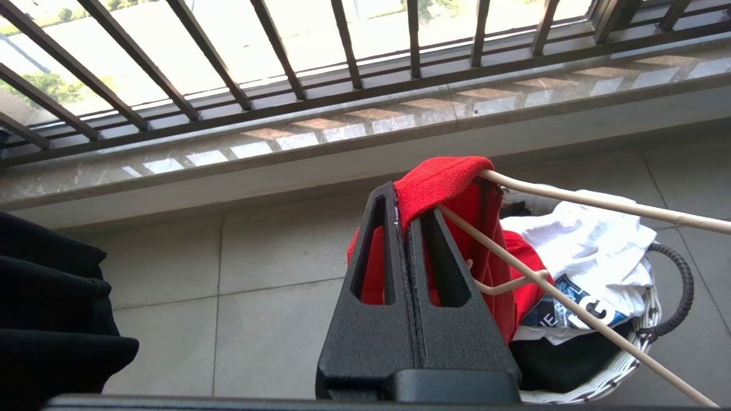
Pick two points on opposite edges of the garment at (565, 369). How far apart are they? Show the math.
Physical span ≈ 7.0 cm
Edges: (563, 342), (568, 391)
Apparent span = sqrt((568 - 563)^2 + (391 - 342)^2) = 49 px
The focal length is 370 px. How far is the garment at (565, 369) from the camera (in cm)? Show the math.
Depth = focal length * physical span / apparent span = 370 * 7.0 / 49 = 52.9 cm
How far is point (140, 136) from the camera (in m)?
0.888
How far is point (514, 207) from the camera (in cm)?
70.1
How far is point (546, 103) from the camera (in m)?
0.789
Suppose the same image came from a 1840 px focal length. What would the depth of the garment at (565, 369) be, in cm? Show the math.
Depth = focal length * physical span / apparent span = 1840 * 7.0 / 49 = 262.9 cm
